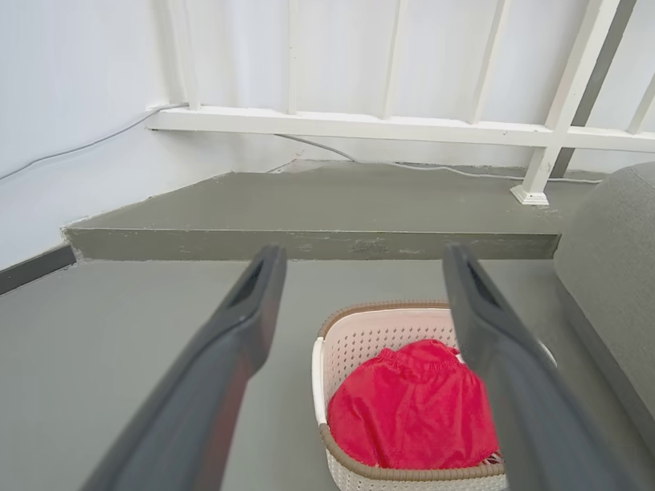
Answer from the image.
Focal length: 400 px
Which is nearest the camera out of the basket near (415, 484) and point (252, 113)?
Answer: basket near (415, 484)
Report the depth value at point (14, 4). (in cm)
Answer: 54.3
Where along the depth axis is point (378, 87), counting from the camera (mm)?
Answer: 991
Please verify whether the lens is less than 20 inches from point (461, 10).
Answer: no
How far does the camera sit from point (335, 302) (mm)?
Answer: 743
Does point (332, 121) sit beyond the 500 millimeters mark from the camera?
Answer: yes
